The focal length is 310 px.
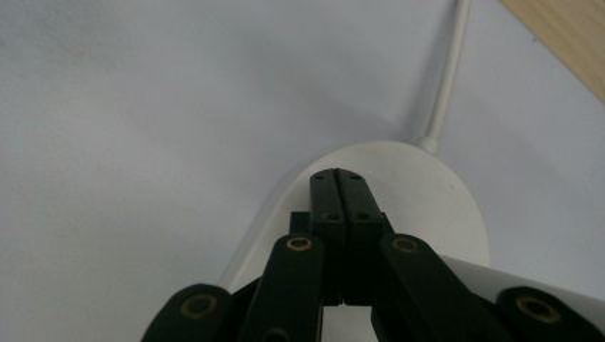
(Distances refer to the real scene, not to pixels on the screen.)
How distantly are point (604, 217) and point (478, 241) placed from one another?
120 millimetres

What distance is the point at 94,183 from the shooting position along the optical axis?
0.411 ft

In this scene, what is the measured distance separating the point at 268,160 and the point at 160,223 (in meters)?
0.053

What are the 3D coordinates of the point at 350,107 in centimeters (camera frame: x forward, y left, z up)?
(15.4, -2.4, 3.1)

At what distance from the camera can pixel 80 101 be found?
12.6cm

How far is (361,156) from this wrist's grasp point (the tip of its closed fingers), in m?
0.025

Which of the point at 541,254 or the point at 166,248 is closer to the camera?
the point at 166,248

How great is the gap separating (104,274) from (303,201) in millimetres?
90

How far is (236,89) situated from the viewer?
5.55 inches

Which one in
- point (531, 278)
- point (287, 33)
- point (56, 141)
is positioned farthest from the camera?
point (531, 278)

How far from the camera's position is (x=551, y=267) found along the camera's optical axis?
18.0cm

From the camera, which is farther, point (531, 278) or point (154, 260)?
point (531, 278)

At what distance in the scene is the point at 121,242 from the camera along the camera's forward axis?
12.6 centimetres

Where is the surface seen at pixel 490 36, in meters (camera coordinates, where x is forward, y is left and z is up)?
(0.178, -0.109, 0.078)

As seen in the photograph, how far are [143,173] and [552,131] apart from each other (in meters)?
0.226

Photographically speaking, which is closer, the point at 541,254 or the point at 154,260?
the point at 154,260

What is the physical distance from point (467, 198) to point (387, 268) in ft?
0.307

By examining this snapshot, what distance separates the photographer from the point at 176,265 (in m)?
0.131

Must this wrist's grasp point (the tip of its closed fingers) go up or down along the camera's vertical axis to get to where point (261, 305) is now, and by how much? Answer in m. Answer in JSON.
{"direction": "down", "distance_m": 0.017}

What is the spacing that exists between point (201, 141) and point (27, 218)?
7.2 centimetres

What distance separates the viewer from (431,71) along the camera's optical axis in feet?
0.548

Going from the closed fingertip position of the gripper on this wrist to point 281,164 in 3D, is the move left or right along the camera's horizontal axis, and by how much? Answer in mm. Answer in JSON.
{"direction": "left", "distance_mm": 18}

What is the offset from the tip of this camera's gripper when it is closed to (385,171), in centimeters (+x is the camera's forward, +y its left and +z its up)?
(1.7, -2.6, 0.6)

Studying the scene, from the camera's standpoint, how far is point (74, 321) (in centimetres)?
12.1

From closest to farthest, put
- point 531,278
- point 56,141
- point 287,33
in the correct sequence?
point 56,141, point 287,33, point 531,278

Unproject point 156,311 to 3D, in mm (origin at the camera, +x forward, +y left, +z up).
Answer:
(128, 60, -58)

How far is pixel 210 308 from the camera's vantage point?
5.5 cm
